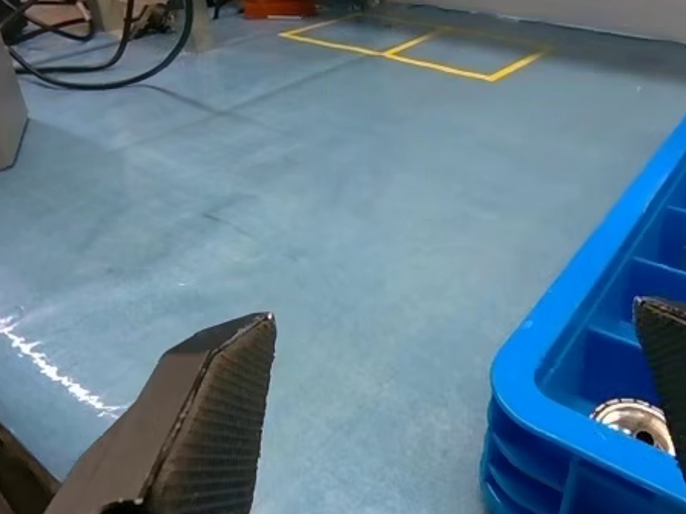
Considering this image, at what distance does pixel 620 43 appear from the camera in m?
0.68

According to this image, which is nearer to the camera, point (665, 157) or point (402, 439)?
point (402, 439)

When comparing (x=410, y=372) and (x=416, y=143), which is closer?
(x=410, y=372)

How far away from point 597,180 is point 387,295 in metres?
0.19

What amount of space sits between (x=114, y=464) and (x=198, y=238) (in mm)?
310

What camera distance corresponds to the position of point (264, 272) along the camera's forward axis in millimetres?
335

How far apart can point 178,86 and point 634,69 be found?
46.9 cm

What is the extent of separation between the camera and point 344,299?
0.31m

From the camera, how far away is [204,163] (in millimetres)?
464

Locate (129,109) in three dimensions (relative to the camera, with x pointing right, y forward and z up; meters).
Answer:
(-0.198, 0.575, 0.137)

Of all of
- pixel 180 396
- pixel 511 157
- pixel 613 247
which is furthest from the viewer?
pixel 511 157

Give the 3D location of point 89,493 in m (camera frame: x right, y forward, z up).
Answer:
(-0.026, 0.066, -0.025)

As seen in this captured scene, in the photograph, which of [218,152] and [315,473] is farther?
[218,152]

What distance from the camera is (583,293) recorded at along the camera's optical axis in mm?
203

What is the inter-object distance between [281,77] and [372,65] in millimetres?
100

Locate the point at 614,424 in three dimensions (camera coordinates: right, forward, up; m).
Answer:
(0.087, 0.187, -0.054)

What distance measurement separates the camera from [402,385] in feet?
0.84

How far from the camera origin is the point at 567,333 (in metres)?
0.19

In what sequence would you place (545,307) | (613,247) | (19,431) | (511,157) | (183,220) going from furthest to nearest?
(511,157) → (183,220) → (19,431) → (613,247) → (545,307)

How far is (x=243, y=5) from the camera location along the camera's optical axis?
0.89 m

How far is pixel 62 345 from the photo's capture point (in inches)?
11.68

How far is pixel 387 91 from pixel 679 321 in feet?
1.71

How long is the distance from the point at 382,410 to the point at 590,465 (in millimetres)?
106
